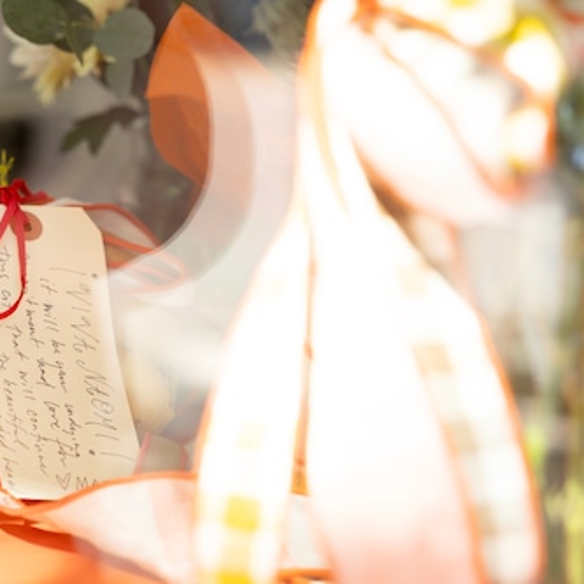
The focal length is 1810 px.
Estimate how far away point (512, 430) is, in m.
0.748
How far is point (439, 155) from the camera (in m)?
0.754
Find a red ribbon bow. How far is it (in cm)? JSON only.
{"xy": [20, 235], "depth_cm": 96.0}
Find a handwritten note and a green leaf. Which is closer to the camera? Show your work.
Handwritten note: at (46, 351), depth ~ 96.0 cm
Green leaf: at (97, 128), depth ~ 125.5 cm
Compare the depths: 96.0 < 125.5
Closer to the camera: handwritten note
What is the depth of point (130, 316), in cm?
96.0
